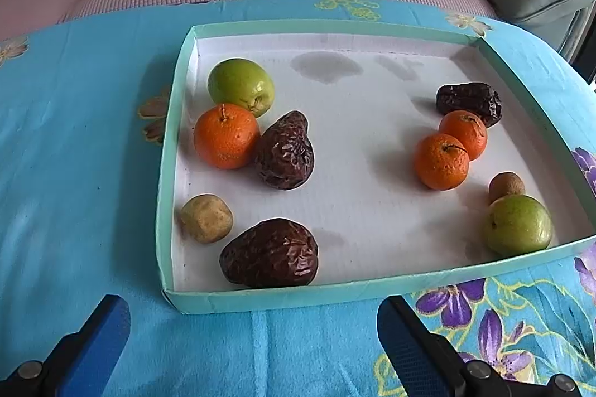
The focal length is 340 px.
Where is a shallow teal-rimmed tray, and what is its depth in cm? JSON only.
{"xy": [448, 272], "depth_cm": 13.7}
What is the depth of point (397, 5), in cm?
34.6
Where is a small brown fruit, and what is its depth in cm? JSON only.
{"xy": [505, 186], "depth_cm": 17.1}
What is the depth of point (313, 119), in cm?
22.9
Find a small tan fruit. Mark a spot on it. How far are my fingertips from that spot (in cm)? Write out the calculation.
Where the fingertips would meet: at (254, 301), depth ≈ 12.9 cm
Small tan fruit: at (206, 218), depth ≈ 16.5 cm
Forward = object depth - fingertip depth = 16.5 - 12.9 = 3.6 cm
Right of the fingertips ≈ -2.3 cm
Down from the fingertips ≈ -3.1 cm
Straight-line distance = √(forward² + right² + down²) = √(3.6² + (-2.3)² + (-3.1)²) = 5.3 cm
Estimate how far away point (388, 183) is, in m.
0.197
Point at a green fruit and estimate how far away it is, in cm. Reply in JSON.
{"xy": [517, 223], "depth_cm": 14.4}
